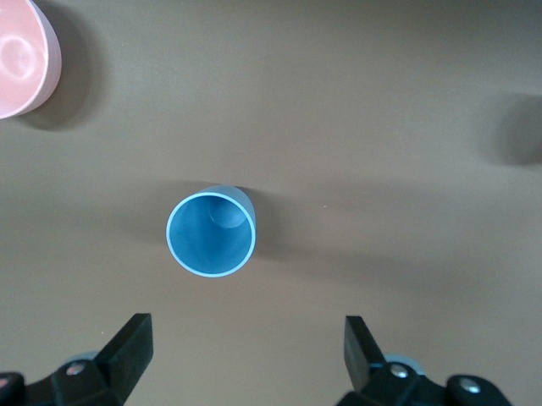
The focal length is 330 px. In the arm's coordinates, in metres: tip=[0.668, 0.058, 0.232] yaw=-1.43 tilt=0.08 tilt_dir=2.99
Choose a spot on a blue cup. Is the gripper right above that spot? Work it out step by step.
Blue cup: at (212, 226)
Spot straight below the gripper: (266, 217)
Error right in the picture ≈ -0.064 m
Error up in the picture ≈ -0.007 m
Picture right, in the arm's axes = (cos(yaw), sin(yaw)) = (cos(-1.43), sin(-1.43)) = (0.140, -0.990)
Picture up, in the arm's axes = (-sin(yaw), cos(yaw)) = (0.990, 0.140)
Move = error right × picture right + error up × picture up = -0.064 × (0.140, -0.990) + (-0.007) × (0.990, 0.140) = (-0.016, 0.062) m
Goal = tip + move = (0.668, 0.058) + (-0.016, 0.062) = (0.652, 0.120) m
Distance to move = √((-0.016)² + 0.062²) = 0.064 m
Lined up (within 0.02 m)? 0.064 ≥ 0.02, so no
